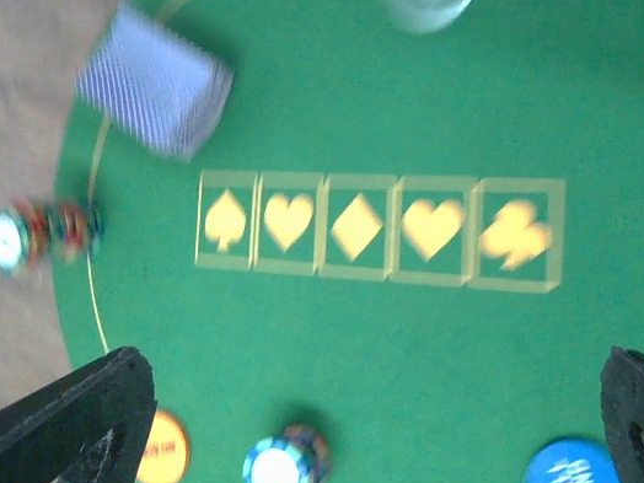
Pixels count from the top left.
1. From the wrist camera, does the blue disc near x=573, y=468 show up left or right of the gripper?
right
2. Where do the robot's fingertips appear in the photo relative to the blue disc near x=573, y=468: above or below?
above
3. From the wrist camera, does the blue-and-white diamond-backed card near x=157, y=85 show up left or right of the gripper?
left
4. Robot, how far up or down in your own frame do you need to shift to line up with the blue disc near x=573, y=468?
down: 0.15 m
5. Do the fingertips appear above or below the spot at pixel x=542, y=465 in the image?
above
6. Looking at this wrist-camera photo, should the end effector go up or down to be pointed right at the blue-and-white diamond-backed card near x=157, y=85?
up
